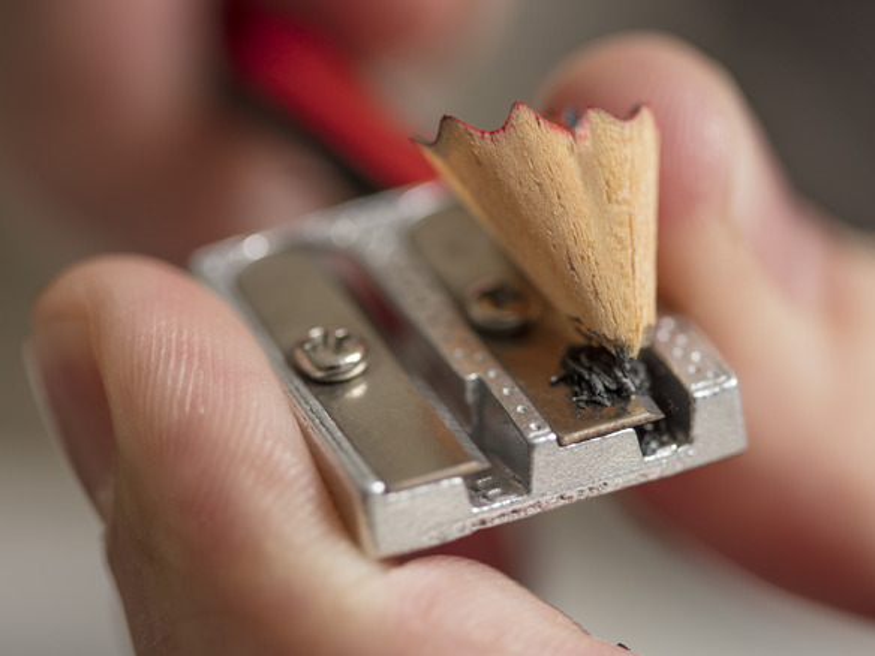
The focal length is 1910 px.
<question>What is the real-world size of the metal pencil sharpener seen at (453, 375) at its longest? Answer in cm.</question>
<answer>3cm.</answer>
